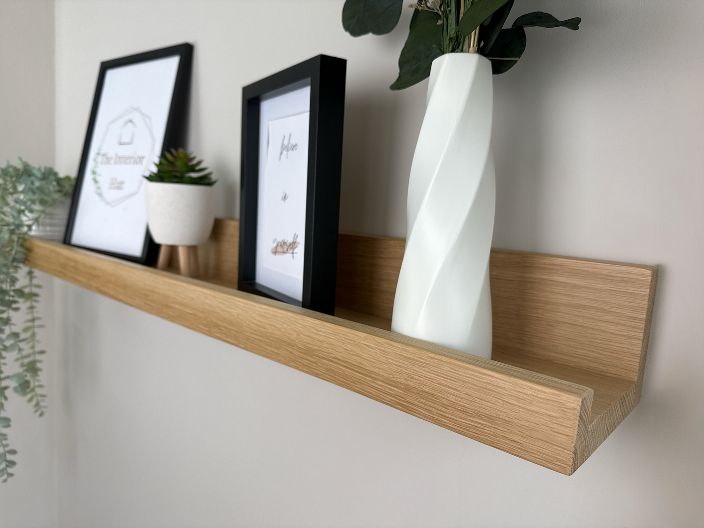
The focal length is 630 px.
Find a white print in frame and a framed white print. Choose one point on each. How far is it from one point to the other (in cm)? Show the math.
White print in frame: at (286, 194), depth ≈ 64.9 cm
Framed white print: at (293, 184), depth ≈ 63.6 cm
Offset in the image plane ≈ 1.2 cm
Depth offset = 64.9 - 63.6 = 1.3 cm
Total distance = sqrt(offset in the image plane^2 + depth offset^2) = sqrt(1.2^2 + 1.3^2) = 1.8 cm
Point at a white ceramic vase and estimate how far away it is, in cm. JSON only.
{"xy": [450, 213], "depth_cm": 48.0}
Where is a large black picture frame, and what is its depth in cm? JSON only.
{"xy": [316, 181], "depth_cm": 57.3}
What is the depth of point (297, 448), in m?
0.798
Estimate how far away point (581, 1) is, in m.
0.523
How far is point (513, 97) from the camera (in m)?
0.565
